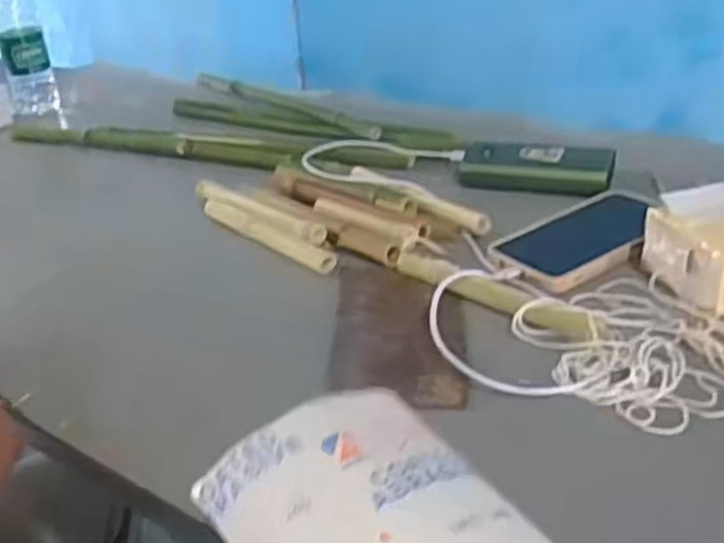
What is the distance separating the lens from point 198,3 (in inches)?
72.21

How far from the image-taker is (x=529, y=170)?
32.28 inches

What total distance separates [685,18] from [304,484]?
115.1 cm

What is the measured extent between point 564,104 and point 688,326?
931mm

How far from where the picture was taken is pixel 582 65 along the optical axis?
141.7 cm

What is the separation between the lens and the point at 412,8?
163.0 cm

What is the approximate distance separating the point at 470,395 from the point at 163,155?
0.57m

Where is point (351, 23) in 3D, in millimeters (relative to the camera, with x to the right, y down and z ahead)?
(-23, -521, 1724)

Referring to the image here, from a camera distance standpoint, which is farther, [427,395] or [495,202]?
[495,202]

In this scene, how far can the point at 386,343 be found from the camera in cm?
60.2

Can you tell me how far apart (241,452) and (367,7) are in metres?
1.48

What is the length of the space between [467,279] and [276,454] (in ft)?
1.03

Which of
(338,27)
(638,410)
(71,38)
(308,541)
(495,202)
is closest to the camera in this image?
(308,541)

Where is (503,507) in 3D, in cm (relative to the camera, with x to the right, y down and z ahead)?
(5.9, 10.0, 35.0)

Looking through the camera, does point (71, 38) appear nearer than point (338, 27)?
No

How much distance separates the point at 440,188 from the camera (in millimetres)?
852

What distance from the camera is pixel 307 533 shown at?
327mm

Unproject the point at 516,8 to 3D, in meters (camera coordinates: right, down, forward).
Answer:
(0.271, -0.465, 1.475)

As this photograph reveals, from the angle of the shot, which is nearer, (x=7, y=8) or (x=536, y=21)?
(x=7, y=8)

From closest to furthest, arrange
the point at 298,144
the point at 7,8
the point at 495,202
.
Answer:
the point at 495,202, the point at 298,144, the point at 7,8

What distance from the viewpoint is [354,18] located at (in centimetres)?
171.5

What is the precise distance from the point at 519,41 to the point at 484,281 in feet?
3.20

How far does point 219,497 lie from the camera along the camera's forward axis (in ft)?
1.15
